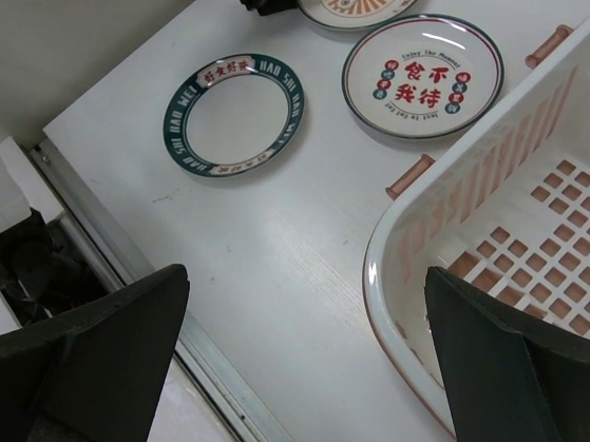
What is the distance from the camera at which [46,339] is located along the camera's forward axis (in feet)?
0.273

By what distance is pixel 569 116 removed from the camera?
1.319ft

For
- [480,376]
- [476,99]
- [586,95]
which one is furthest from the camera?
[476,99]

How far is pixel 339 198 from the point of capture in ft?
1.629

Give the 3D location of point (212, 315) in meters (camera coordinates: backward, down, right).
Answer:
(-0.481, 0.109, -0.094)

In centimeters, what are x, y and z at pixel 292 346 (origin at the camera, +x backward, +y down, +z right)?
(-44.5, 13.5, -0.2)

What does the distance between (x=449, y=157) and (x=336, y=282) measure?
0.671ft

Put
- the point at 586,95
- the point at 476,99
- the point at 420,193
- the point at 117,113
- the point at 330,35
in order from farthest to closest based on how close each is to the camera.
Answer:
the point at 117,113 > the point at 330,35 > the point at 476,99 > the point at 586,95 > the point at 420,193

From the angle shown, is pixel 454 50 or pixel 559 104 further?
pixel 454 50

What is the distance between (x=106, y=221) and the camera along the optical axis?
1.883 feet

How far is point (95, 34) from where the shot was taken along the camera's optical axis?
2.159 ft

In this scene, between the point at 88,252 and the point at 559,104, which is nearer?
the point at 559,104

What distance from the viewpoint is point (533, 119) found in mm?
354

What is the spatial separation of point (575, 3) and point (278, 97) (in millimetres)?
413

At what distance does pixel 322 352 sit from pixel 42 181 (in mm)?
473

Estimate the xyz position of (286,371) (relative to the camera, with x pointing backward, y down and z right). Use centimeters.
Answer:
(-43.6, 15.9, -0.9)

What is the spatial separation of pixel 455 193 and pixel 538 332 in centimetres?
28.1

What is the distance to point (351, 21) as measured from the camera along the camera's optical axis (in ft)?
1.961

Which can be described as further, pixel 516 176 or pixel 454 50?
pixel 454 50

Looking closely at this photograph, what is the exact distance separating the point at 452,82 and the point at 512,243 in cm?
22.6

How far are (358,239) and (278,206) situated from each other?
109mm

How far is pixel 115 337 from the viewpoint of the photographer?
0.102 m

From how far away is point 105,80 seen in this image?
2.221 feet
